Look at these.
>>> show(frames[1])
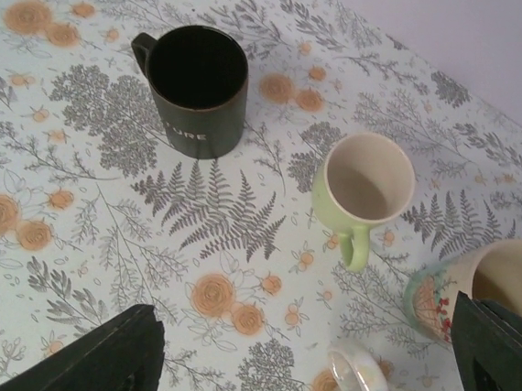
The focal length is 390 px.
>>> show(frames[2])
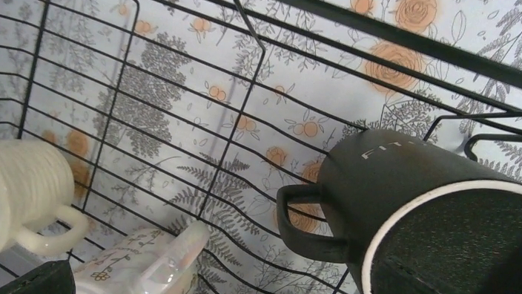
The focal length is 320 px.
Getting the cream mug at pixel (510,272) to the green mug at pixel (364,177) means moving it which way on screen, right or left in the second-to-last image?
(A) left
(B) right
(A)

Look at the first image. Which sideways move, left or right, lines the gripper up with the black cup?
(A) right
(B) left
(B)

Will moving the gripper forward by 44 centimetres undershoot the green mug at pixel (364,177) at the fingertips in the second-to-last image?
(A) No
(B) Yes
(A)

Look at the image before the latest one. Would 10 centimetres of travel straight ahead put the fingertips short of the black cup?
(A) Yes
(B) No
(A)

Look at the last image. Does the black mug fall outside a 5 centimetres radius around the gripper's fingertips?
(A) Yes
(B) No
(A)

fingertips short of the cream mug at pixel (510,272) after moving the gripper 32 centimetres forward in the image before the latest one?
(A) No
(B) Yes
(A)

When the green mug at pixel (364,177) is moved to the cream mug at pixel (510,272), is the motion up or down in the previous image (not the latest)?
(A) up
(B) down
(B)

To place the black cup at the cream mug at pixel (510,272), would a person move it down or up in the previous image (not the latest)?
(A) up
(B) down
(B)

